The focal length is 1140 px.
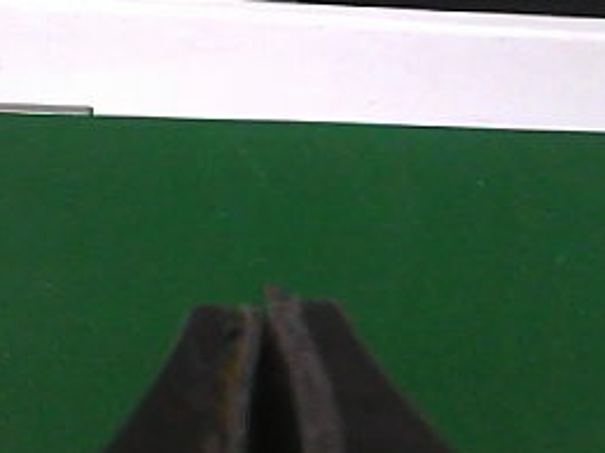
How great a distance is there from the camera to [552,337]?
370 mm

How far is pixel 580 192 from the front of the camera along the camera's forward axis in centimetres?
41.9

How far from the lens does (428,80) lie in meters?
0.569

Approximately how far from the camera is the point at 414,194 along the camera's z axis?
1.341 feet

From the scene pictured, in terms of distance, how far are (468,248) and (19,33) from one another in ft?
0.908

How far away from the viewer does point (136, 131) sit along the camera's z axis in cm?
41.6

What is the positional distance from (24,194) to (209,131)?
0.073 metres

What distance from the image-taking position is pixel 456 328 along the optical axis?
368 mm

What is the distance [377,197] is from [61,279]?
11.4 cm

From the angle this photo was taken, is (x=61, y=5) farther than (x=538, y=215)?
Yes

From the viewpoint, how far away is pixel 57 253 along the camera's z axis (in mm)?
371

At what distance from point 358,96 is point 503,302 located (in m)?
0.201

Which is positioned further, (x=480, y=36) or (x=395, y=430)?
(x=480, y=36)

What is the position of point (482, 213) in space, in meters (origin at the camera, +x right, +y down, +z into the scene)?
(0.063, -0.005, 0.406)

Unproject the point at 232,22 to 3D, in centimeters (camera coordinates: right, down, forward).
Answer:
(-3.6, -10.6, 58.5)

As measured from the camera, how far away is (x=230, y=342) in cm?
10.9

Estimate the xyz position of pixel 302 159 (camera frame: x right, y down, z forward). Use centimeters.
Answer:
(0.0, -2.4, 41.5)

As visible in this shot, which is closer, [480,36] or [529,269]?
[529,269]

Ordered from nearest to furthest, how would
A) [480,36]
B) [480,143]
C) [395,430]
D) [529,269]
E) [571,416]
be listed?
[395,430] < [571,416] < [529,269] < [480,143] < [480,36]

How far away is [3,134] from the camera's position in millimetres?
406

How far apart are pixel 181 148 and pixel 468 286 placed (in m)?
0.113

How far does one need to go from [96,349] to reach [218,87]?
0.743ft

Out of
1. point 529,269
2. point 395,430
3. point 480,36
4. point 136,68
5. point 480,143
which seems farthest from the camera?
point 480,36
